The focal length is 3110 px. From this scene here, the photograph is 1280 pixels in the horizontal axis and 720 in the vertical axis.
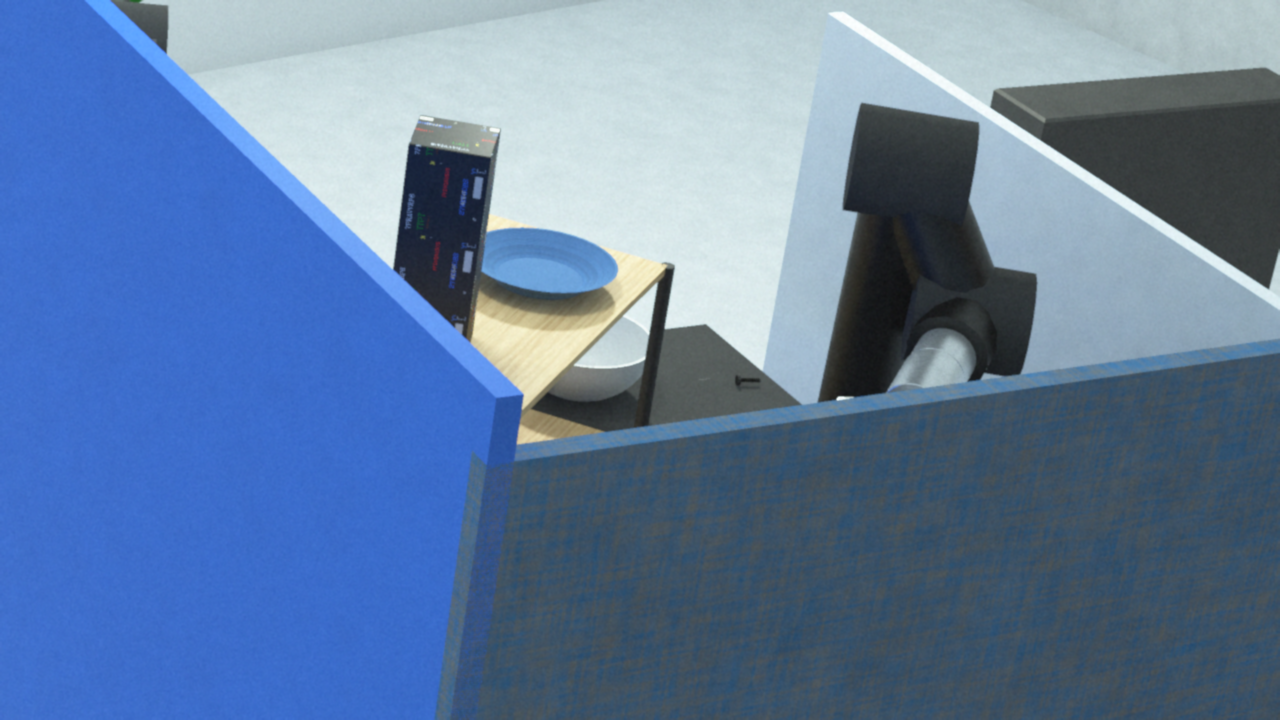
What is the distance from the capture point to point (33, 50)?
2582mm

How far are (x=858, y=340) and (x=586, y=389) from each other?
52.3 cm

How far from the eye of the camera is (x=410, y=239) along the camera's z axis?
9.209 feet

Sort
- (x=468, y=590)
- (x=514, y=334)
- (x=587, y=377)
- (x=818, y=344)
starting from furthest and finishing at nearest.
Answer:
1. (x=818, y=344)
2. (x=587, y=377)
3. (x=514, y=334)
4. (x=468, y=590)

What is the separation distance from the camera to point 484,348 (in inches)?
114.33

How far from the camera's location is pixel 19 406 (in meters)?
2.704

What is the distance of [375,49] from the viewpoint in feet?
20.368

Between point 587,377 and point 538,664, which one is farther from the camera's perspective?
point 587,377

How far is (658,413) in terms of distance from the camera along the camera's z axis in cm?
331.1

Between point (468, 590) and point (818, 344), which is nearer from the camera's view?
point (468, 590)

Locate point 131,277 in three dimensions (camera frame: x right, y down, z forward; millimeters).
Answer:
(-401, -65, 2450)

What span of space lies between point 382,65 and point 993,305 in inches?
139.91

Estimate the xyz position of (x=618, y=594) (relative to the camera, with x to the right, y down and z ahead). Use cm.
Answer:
(-1.4, 15.7, 208.2)

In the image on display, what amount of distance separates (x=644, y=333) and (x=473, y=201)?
591mm

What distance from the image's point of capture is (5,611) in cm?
279.3

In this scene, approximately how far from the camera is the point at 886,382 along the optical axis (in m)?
2.838

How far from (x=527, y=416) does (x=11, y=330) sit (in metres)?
0.694

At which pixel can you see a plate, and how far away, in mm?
(546, 263), 3088 mm
